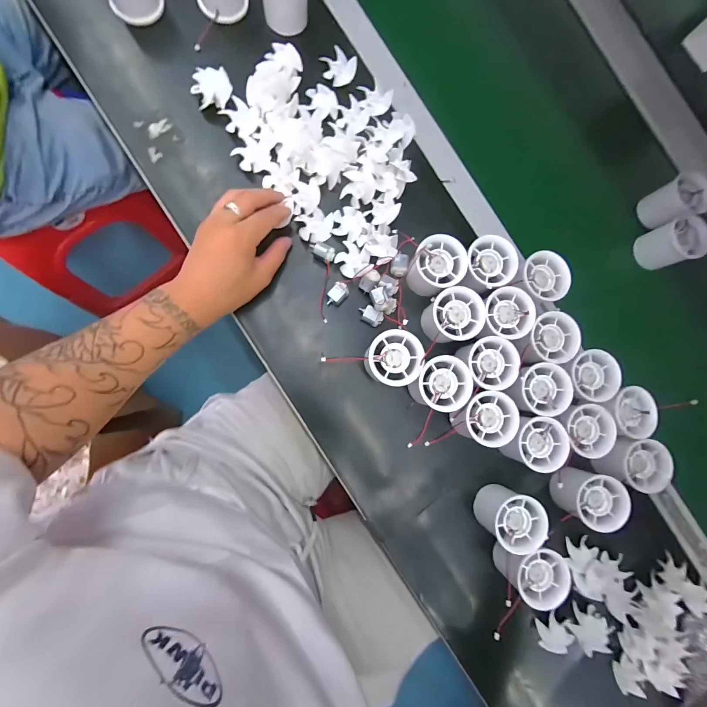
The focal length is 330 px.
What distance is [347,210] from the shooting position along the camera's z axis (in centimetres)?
38.4

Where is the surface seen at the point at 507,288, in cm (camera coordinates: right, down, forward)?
(16.8, -7.1, 36.4)

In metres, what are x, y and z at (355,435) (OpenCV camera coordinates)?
(0.002, 0.093, 0.378)

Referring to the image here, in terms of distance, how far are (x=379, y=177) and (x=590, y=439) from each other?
0.372 meters

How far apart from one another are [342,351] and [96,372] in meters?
0.233

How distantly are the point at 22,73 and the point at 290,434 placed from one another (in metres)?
0.745

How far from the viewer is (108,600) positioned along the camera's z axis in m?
0.161

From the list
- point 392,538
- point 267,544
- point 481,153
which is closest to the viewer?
point 267,544

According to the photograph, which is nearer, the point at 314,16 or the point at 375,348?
the point at 375,348

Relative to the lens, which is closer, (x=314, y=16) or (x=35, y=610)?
(x=35, y=610)

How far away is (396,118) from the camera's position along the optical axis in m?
0.400

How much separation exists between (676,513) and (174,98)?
0.783m

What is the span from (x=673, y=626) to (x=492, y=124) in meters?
0.758

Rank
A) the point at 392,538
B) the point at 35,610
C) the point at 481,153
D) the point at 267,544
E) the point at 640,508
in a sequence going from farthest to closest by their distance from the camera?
the point at 481,153, the point at 640,508, the point at 392,538, the point at 267,544, the point at 35,610

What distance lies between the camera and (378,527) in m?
0.368

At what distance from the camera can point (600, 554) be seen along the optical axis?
390 millimetres

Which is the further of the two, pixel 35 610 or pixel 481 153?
pixel 481 153

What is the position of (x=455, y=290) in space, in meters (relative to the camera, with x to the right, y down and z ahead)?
(0.109, -0.068, 0.357)

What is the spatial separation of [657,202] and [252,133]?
0.527 metres

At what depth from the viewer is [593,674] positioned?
0.390 metres

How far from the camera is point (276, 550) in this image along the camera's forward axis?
0.323 meters

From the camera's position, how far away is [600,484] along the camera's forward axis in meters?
0.357

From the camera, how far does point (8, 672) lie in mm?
121
